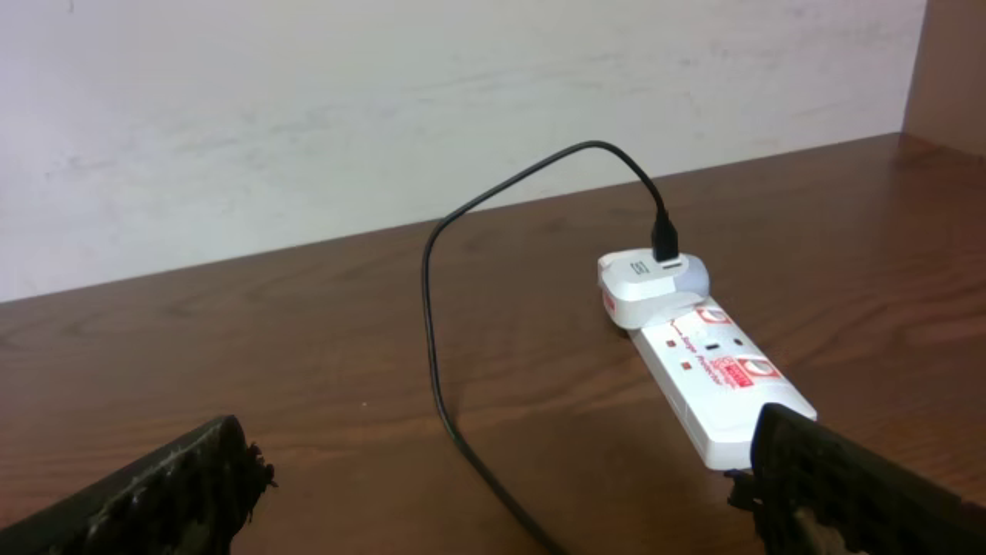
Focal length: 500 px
In this picture, the white adapter @ column 717, row 376 is left of the gripper or right?
right
